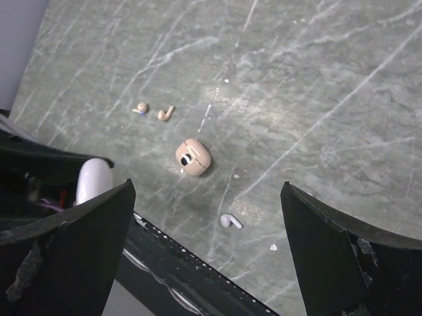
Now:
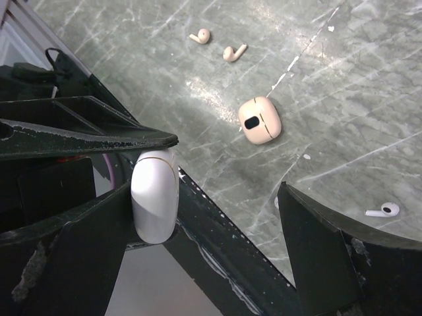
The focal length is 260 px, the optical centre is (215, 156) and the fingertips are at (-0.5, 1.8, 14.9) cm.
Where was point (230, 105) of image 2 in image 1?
[171, 153]
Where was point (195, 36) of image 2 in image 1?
[136, 109]
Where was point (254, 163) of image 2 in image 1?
[199, 194]
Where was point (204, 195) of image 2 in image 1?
[165, 235]
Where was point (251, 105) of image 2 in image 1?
[183, 146]
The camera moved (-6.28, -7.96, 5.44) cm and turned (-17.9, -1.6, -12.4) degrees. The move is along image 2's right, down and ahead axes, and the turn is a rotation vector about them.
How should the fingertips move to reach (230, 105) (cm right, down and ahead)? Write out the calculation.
Same point in image 1: (171, 153)
Lens distortion: small
Corrected for the turn = (171, 153) rotated by (17.9, 1.6, 12.4) degrees = (187, 60)
Disparity in y = 60 - 105 = -45 px
Pixels from centre = 60 - 156 = -96 px
Depth = (focal length × move down - pixels from centre × move ahead) / disparity = (260 × (-7.96) - (-96) × 5.44) / (-45) = (-2069.6 - (-522.24)) / (-45) = -1547.36 / (-45) = 34.4 cm
Right of the camera = (x - centre x) × depth / focal length = (230 - 215) × 34.4 / 260 = 2.0 cm
Down from the camera = (y - centre y) × depth / focal length = (105 - 156) × 34.4 / 260 = -6.7 cm
From the fingertips = (right, down, depth) - fingertips = (2.0, -6.7, 34.4) - (-0.5, 1.8, 14.9) = (2.5, -8.5, 19.5) cm
Between the fingers? no
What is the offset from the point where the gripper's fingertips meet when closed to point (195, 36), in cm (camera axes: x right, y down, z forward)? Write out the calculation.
Same point in image 1: (136, 109)
Lens distortion: small
Corrected for the turn = (136, 109) rotated by (17.9, 1.6, 12.4) degrees = (157, 0)
Disparity in x = 157 - 195 = -38 px
Pixels from centre = 157 - 215 = -58 px
Depth = (focal length × move right - pixels from centre × move ahead) / disparity = (260 × (-6.28) - (-58) × 5.44) / (-38) = (-1632.8 - (-315.52)) / (-38) = -1317.28 / (-38) = 34.7 cm
Right of the camera ≈ -2.7 cm
Down from the camera ≈ -16.2 cm
From the fingertips = (right, down, depth) - fingertips = (-2.7, -16.2, 34.7) - (-0.5, 1.8, 14.9) = (-2.2, -18.0, 19.8) cm
Between the fingers? no
